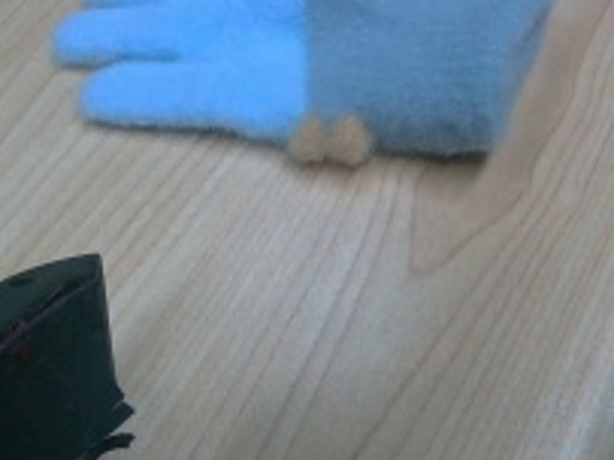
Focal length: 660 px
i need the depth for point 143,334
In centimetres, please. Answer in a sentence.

Point 143,334 sits 13.0 cm from the camera.

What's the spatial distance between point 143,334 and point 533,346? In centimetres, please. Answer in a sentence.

Taking depth into account, point 143,334 and point 533,346 are 7.5 cm apart.

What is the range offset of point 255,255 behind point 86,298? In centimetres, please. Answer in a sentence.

The range offset of point 255,255 beyond point 86,298 is 5.4 cm.

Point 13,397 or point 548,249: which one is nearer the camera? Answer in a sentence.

Comparing how far point 13,397 and point 548,249 are from the camera, the nearer is point 13,397.

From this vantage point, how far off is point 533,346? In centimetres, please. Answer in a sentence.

Point 533,346 sits 11.7 cm from the camera.

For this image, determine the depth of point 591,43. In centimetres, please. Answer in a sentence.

From the lens, point 591,43 is about 16.5 cm away.

